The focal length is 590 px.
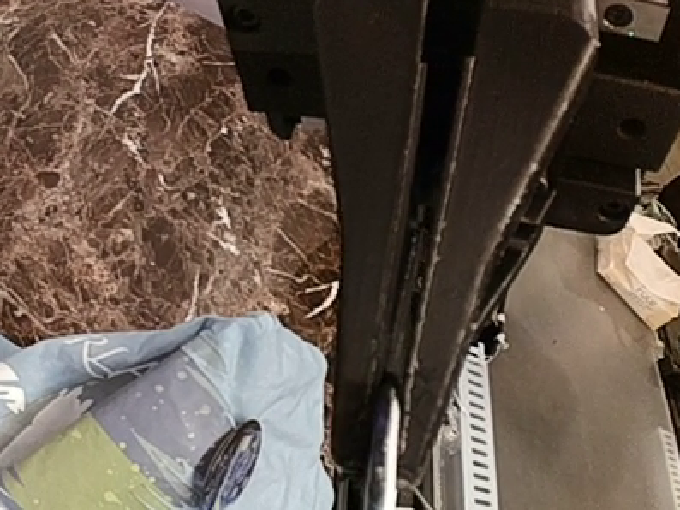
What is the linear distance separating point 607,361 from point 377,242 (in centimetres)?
67.0

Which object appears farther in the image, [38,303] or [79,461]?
[38,303]

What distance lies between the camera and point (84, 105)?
0.42 meters

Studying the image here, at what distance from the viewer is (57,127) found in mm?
393

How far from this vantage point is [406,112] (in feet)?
0.29

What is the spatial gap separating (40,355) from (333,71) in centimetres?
19.6

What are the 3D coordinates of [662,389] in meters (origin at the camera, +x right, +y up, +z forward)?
(0.447, -0.181, 0.717)

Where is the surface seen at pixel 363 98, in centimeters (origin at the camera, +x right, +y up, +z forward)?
(0.4, 2.5, 9.0)

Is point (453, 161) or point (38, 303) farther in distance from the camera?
point (38, 303)

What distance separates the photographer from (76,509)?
18.8 centimetres

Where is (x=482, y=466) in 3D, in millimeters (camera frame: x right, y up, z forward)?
(115, -170, 445)

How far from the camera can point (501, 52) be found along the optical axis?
0.09 m

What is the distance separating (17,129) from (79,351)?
22.9 cm

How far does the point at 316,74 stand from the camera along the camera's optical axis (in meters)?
0.13

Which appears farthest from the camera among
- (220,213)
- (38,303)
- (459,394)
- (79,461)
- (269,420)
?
(459,394)

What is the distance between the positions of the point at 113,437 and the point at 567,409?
48.9cm

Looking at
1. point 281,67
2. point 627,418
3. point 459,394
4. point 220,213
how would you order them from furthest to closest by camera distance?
point 627,418 → point 459,394 → point 220,213 → point 281,67

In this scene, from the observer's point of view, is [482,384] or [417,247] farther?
[482,384]

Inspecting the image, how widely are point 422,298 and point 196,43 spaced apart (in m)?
0.53

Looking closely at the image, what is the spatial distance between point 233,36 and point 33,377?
177 mm

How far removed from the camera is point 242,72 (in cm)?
13.0

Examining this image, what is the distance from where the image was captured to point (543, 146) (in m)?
0.08

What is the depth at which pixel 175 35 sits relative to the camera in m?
0.54
